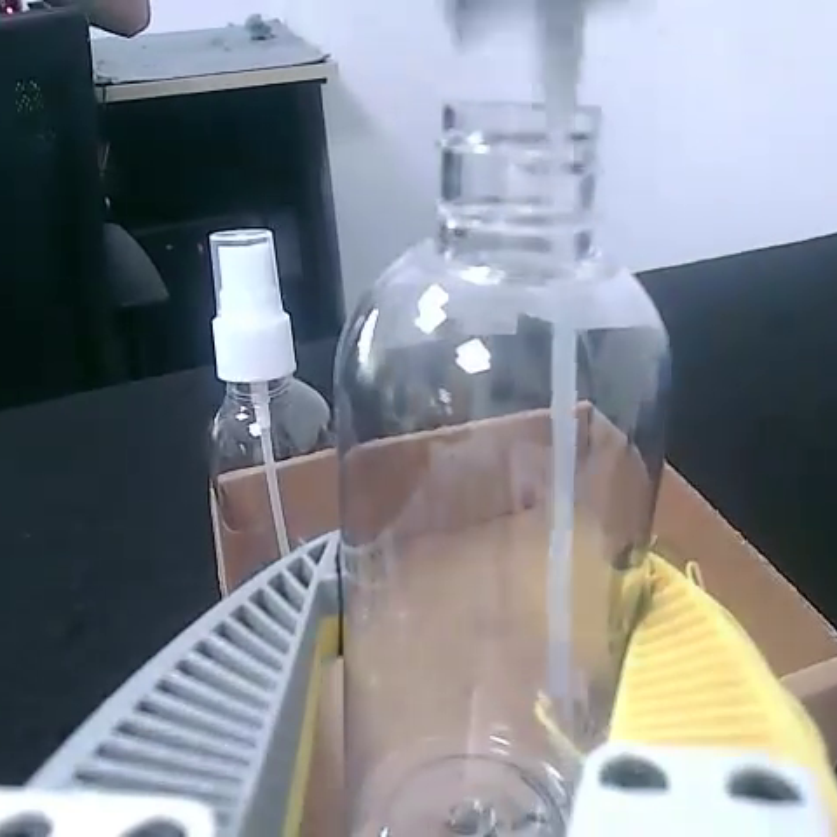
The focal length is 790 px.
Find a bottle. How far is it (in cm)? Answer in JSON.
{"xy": [503, 365], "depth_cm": 8.7}
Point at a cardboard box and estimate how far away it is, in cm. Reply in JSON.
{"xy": [823, 672], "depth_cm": 21.1}
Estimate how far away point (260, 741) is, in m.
0.085
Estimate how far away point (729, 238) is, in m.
0.959
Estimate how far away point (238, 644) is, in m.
0.101
